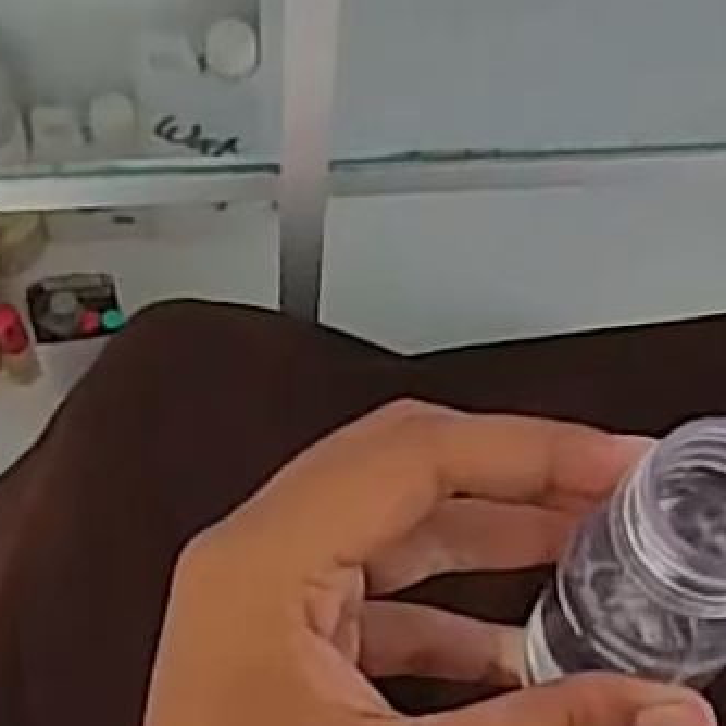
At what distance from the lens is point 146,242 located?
1075mm

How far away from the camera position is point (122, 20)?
35.74 inches

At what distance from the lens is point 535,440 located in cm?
27.1

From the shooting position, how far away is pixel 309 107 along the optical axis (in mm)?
607

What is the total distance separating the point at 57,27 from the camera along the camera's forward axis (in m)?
0.946

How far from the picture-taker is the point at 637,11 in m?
0.937

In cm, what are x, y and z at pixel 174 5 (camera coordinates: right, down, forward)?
(-12.5, -23.7, 89.1)

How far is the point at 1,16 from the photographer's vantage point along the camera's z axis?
3.106 feet

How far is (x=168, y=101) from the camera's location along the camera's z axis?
37.14 inches

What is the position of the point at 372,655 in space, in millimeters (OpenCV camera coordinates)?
(2, 69, 319)

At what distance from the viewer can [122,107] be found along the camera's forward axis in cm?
97.3
